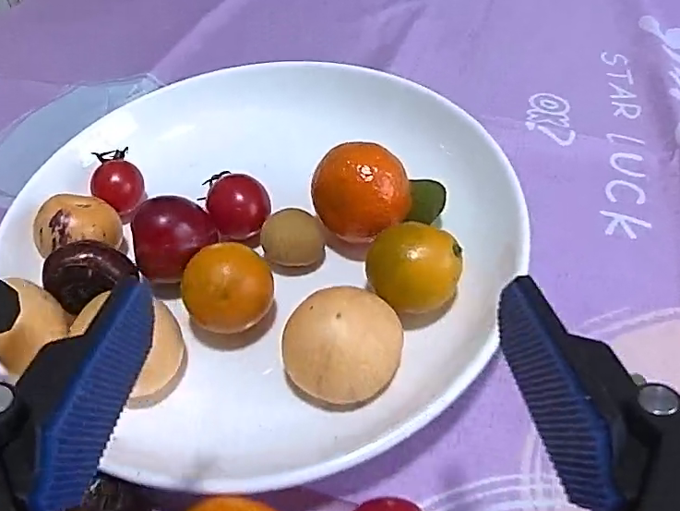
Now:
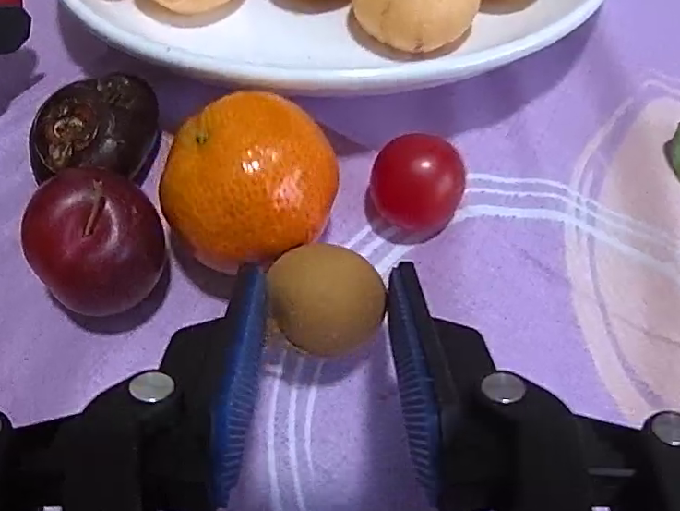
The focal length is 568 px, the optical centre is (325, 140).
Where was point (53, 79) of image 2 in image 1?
hidden
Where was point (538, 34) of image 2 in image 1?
[469, 370]
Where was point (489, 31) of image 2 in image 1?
[417, 355]
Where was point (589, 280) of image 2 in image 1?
out of view
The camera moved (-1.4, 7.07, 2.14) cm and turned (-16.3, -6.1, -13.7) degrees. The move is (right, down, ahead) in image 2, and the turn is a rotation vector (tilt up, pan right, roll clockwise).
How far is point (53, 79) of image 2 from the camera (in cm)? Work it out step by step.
Same point in image 1: hidden, so can't triangulate
Depth by eye ~ 21.0 cm
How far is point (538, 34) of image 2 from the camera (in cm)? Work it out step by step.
Same point in image 1: (469, 370)
Lens distortion: too large to triangulate
Depth by eye ~ 16.7 cm
